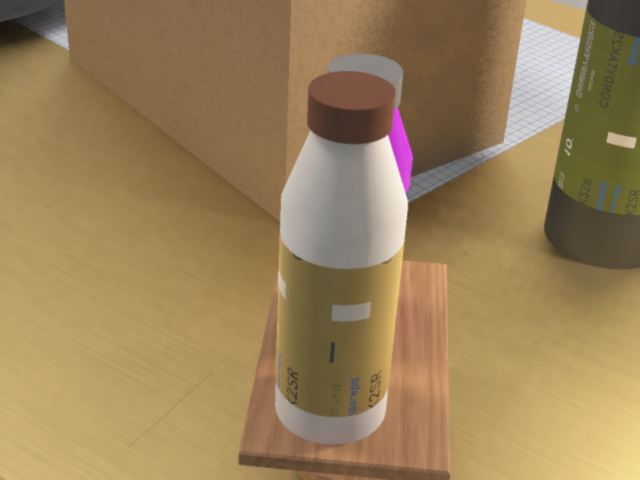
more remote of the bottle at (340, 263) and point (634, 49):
point (634, 49)
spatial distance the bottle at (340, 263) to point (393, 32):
313 mm
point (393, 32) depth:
652 mm
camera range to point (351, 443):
423 mm
